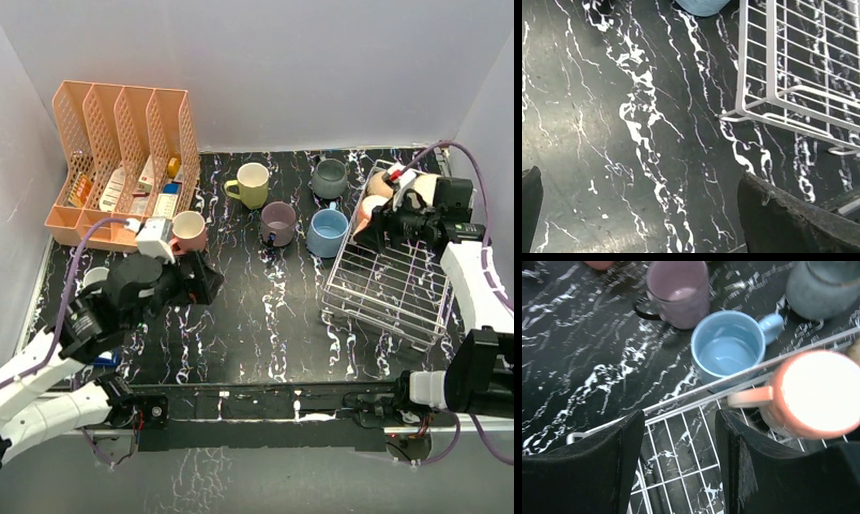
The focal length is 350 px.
Prompt: Please tell me whether the surface at (705, 6) or the surface at (637, 163) is farther from the camera.
Response: surface at (705, 6)

Prompt: depth of the surface at (552, 52)
Measure in cm. Digits only.
Response: 38

Prompt: Is the surface at (561, 178) more than 50 centimeters from where the picture was taken? Write 1 for yes and 0 for no.
Response: 0

Prompt: Let me know the depth of the surface at (821, 242). Measure in cm. Digits only.
Response: 8

Prompt: Distance of the surface at (837, 0) from the lens in cm? Digits only.
Response: 71

Prompt: how far is it the surface at (637, 163) to the surface at (837, 0)
Measure in cm. Digits only.
Response: 54

Prompt: Is the surface at (733, 159) out past 25 centimeters from the camera? Write 1 for yes and 0 for no.
Response: 1

Prompt: For the log: distance between the surface at (552, 52) and the surface at (705, 6) in cm? Digits only.
Response: 22

